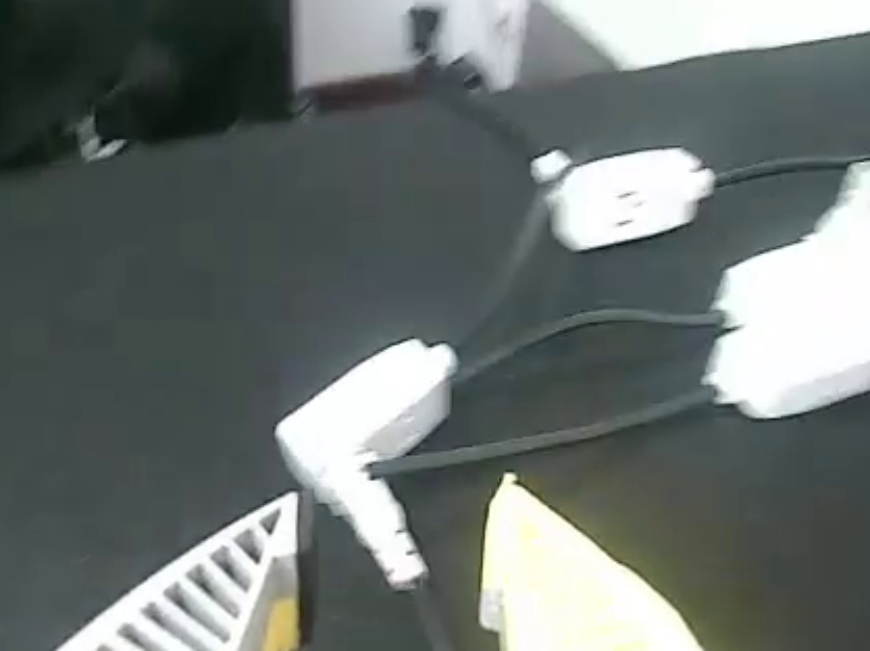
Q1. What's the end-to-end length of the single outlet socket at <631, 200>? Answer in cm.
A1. about 6.6 centimeters

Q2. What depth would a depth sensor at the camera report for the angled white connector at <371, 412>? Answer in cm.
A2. about 28.7 centimeters

